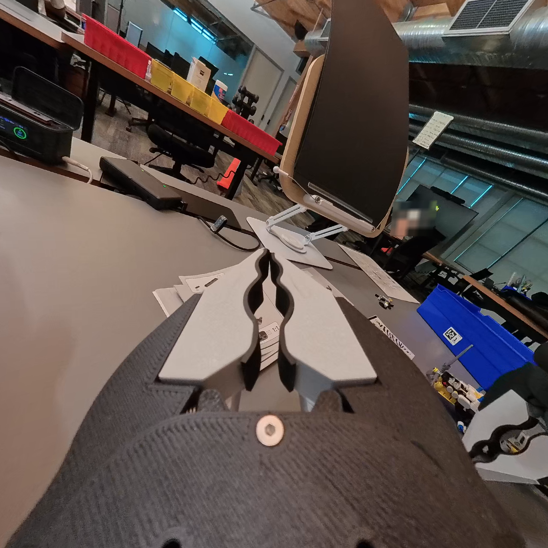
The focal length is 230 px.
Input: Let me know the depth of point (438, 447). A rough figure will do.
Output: 5 cm
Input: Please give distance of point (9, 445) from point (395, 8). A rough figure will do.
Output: 572 cm
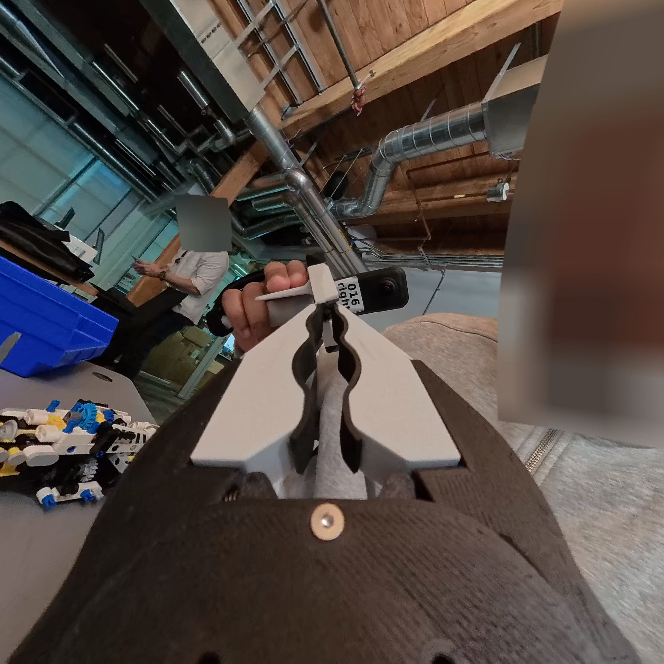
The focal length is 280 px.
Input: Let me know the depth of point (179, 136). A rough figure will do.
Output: 382 cm
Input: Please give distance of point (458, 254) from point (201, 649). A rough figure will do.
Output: 336 cm
